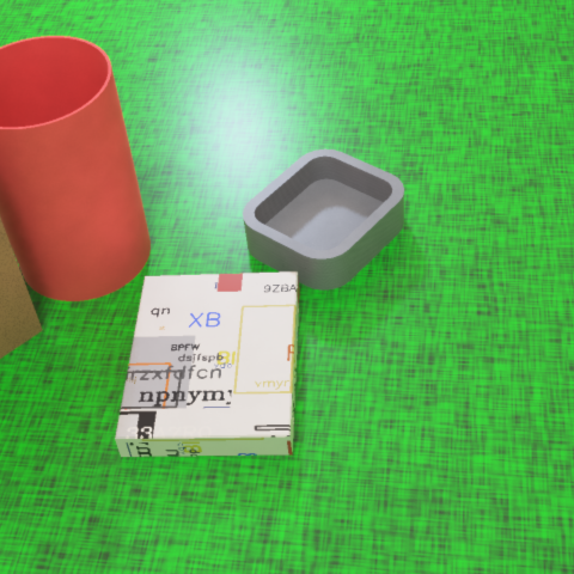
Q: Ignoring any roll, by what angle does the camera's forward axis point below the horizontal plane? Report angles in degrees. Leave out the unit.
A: 46
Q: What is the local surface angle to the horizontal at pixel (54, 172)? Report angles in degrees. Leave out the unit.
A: 90
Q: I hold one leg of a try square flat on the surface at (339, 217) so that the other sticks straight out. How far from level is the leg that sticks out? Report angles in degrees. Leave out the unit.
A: 90
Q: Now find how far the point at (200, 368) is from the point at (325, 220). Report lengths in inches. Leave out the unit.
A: 5
